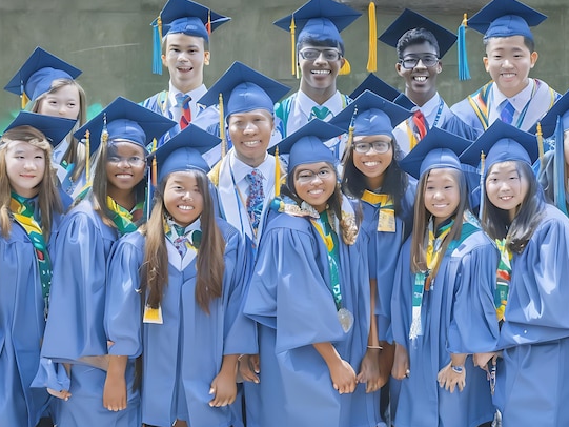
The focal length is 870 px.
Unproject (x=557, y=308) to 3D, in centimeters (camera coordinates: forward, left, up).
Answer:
(372, -116, -40)

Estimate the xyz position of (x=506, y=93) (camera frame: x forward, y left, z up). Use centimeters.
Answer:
(509, -129, 70)

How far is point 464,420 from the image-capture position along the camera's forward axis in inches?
152

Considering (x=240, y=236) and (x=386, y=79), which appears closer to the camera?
(x=240, y=236)

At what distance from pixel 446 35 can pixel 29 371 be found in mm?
3198

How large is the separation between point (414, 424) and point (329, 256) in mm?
837

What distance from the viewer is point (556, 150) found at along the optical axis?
4.05 m

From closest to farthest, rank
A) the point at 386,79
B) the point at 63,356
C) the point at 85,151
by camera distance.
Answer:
the point at 63,356 < the point at 85,151 < the point at 386,79

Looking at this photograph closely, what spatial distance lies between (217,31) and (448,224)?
4.22m

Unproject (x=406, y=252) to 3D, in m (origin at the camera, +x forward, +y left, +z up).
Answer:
(4.05, -0.56, -0.18)

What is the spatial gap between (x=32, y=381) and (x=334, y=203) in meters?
1.58

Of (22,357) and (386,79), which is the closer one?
(22,357)

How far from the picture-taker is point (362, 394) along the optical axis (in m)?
4.00

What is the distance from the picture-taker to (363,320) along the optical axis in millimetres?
4011

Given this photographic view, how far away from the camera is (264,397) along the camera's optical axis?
12.9 ft

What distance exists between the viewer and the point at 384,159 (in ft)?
13.7

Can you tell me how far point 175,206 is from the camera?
391 centimetres

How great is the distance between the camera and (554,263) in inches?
148

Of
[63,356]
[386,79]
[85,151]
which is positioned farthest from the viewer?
[386,79]

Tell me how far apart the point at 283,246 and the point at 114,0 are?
4465mm

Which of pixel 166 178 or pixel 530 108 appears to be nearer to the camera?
pixel 166 178

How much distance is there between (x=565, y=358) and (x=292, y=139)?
5.08ft

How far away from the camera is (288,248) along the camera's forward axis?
386cm
